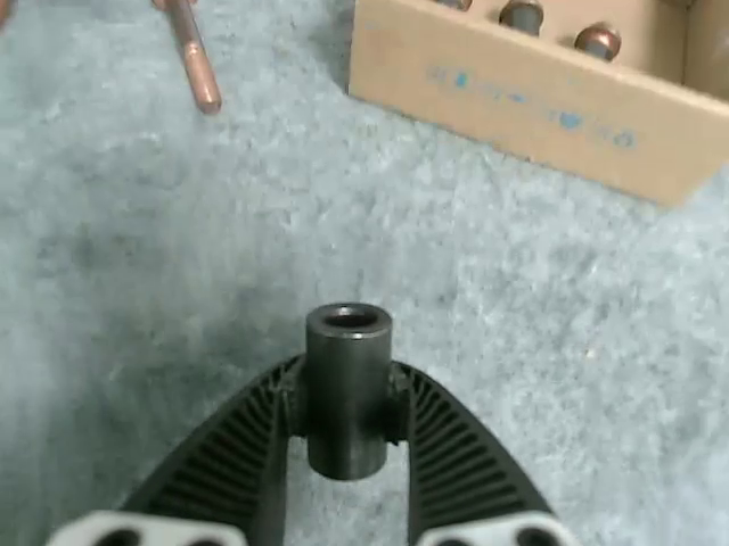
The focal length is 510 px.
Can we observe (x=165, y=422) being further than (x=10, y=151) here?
No

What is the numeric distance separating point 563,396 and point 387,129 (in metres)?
0.128

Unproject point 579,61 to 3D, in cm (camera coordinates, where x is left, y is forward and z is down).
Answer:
(-6.9, 17.7, -7.3)

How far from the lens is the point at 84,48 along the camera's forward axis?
8.59 inches

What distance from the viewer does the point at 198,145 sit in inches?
7.97

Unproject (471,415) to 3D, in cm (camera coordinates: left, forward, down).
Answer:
(-1.9, 10.3, 2.9)

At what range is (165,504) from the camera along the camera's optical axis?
7.8 centimetres

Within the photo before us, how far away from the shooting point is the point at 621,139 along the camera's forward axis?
0.651 ft

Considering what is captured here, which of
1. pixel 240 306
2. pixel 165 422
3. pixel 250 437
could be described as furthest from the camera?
pixel 240 306

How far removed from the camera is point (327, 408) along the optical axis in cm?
11.0

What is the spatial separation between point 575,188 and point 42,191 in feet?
0.678

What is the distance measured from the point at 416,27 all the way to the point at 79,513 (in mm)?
187

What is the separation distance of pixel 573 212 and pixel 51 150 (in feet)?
0.670

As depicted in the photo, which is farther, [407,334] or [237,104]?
[237,104]

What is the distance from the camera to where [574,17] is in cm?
27.4

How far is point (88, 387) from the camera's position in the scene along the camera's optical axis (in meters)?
0.154

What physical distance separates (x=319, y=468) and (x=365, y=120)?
153 millimetres

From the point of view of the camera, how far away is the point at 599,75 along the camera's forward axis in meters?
0.179

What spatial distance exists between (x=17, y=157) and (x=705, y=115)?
0.246 metres

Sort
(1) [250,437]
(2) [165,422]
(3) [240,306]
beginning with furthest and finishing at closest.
(3) [240,306] > (2) [165,422] > (1) [250,437]

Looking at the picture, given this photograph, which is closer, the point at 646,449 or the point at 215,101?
the point at 646,449

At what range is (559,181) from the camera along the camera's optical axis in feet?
0.721

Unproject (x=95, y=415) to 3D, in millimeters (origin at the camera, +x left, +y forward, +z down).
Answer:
(83, 151, 42)
